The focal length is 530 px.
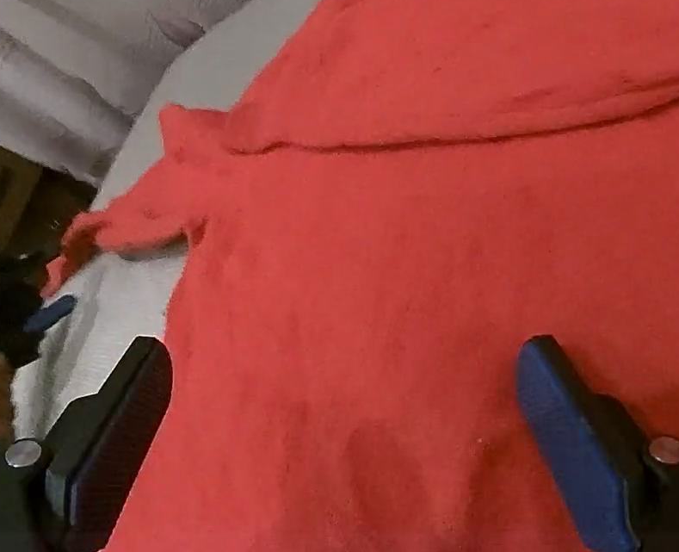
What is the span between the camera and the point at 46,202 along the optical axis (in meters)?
1.039

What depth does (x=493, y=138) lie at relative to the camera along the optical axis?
0.515 feet

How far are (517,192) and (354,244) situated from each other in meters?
0.065

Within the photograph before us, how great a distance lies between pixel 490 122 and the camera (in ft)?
0.522

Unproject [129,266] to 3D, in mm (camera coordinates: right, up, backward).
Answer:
(-158, 4, -380)

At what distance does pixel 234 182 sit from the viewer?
28.5cm

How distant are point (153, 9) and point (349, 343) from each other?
1.827ft

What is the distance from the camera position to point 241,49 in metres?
0.427

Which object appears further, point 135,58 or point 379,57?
point 135,58

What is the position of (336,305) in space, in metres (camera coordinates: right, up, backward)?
(-0.001, -0.010, -0.179)

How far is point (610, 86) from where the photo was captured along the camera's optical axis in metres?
0.128

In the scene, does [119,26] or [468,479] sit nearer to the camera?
[468,479]

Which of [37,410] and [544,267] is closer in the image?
[544,267]

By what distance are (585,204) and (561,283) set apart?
0.84 inches

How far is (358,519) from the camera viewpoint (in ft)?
0.438

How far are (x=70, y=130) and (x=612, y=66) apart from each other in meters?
0.900

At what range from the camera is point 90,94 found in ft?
2.394

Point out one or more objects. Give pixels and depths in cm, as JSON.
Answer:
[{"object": "red garment", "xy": [601, 269], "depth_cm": 11.2}]
